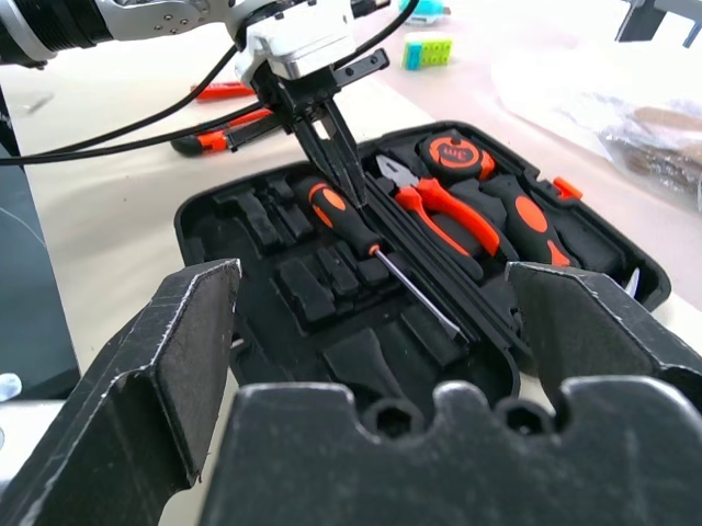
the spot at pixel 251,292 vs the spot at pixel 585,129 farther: the spot at pixel 585,129
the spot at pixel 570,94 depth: 18.9in
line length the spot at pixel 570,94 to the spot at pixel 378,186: 11.4in
